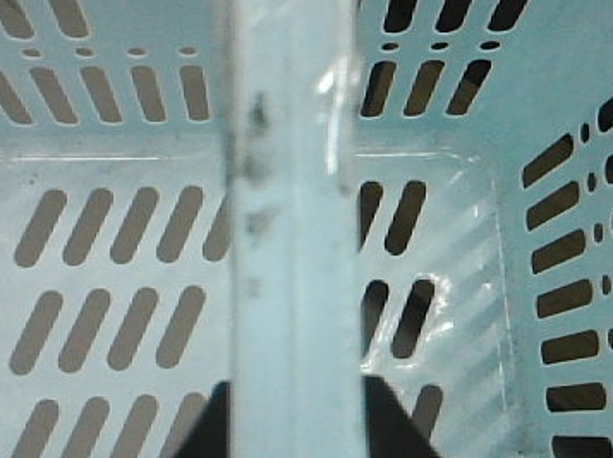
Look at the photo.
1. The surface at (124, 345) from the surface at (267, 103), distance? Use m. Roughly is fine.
Approximately 0.21 metres
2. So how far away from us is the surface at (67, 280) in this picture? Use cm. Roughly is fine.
Approximately 29 centimetres
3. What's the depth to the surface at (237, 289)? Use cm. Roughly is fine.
Approximately 8 centimetres
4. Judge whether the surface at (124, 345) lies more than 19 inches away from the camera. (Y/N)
N
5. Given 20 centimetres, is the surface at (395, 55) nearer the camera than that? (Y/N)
N
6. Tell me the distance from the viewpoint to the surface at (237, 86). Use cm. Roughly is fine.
Approximately 9 centimetres
